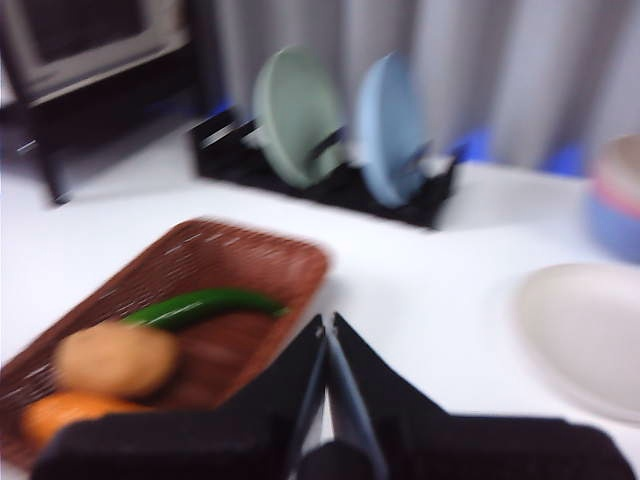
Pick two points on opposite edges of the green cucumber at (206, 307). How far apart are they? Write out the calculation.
True size ≈ 14.3 cm
Edges: (121, 320), (271, 298)
Size in pixels = √((271 − 121)² + (320 − 298)²) = 152 px
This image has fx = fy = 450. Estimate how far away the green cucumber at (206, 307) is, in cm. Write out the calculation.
Depth = focal length × true size / size in pixels = 450 × 14.3 / 152 = 42.3 cm
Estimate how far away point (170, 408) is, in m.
0.379
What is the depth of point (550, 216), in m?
0.652
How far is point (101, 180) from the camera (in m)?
0.742
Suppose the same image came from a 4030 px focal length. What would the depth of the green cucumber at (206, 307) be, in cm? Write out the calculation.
Depth = focal length × true size / size in pixels = 4030 × 14.3 / 152 = 379.1 cm
